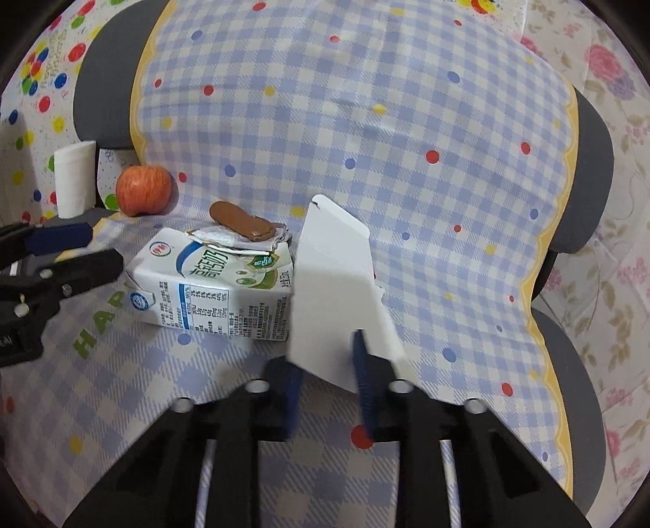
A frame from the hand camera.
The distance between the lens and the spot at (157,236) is 5.9 inches.
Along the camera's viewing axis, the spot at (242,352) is 5.8 inches out.
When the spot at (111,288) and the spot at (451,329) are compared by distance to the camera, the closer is the spot at (111,288).
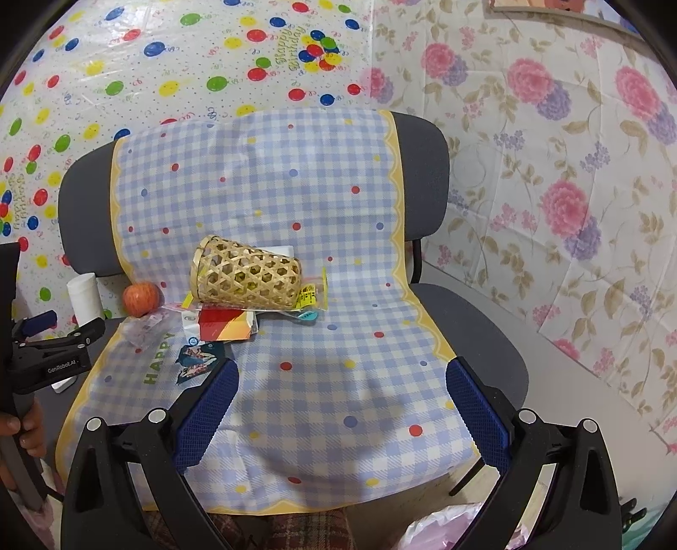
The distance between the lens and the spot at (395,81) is 22.7 inches.
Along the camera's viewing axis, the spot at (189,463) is 2.3 inches out.
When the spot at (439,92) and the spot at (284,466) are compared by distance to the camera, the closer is the spot at (284,466).
